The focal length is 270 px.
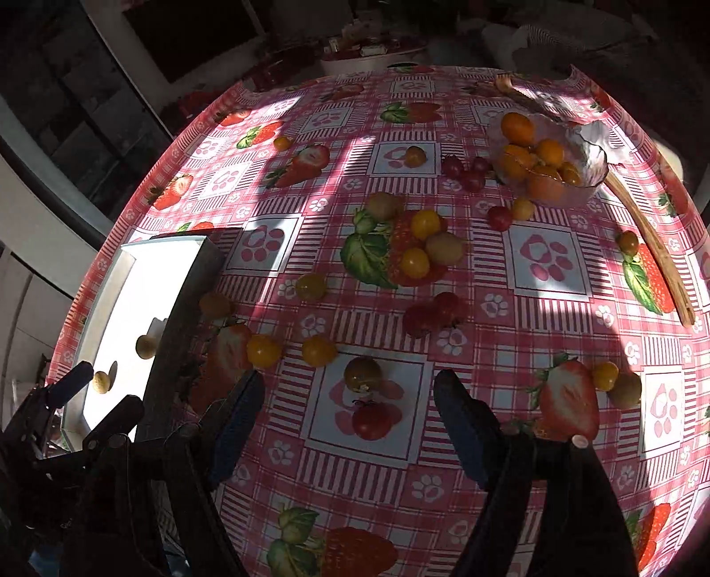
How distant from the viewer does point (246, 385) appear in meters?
0.10

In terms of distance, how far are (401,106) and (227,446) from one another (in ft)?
1.40

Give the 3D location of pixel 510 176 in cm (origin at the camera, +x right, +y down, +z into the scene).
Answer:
(13.5, -10.5, 18.1)

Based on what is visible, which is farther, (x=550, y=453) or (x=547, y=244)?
(x=547, y=244)

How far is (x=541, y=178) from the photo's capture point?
150mm

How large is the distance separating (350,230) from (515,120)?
0.20m

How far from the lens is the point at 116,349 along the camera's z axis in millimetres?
241

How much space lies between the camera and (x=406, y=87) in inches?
13.78

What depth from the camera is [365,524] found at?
125mm

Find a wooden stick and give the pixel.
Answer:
(652, 249)

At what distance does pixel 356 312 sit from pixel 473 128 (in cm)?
27.5

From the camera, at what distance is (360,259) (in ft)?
0.69

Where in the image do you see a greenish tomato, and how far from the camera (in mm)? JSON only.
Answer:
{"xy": [363, 374], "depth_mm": 153}

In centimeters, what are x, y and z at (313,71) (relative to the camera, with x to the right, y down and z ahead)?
(-38.0, -257.8, 220.9)

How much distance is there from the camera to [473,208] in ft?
0.67

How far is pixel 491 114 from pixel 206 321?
427 millimetres

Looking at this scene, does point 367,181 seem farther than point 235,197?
No

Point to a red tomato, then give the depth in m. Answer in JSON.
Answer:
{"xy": [372, 420], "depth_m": 0.140}

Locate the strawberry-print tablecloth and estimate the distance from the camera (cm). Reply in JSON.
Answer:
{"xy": [550, 311], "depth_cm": 15.2}

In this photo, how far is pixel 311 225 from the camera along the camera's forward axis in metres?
0.24

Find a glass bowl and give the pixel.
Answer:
(590, 178)
